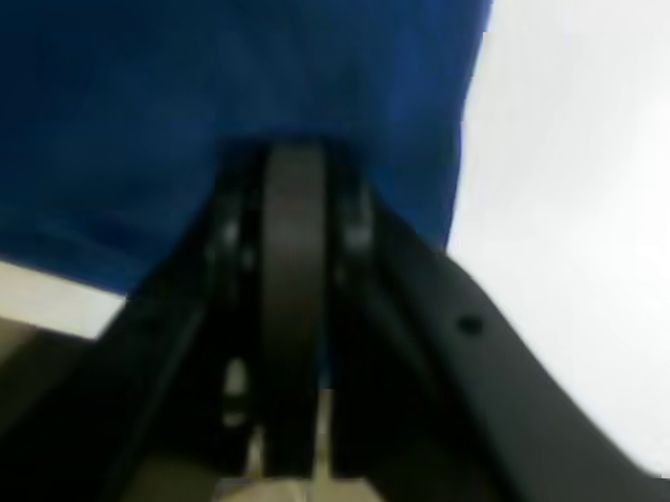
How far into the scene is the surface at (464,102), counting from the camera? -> ~13.3 cm
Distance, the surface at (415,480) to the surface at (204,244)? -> ~3.8 cm
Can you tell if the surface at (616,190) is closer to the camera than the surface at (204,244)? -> no
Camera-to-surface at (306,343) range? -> ~9.3 cm
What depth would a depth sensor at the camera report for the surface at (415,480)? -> ~8.2 cm
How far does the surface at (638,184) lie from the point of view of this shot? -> ~14.0 cm
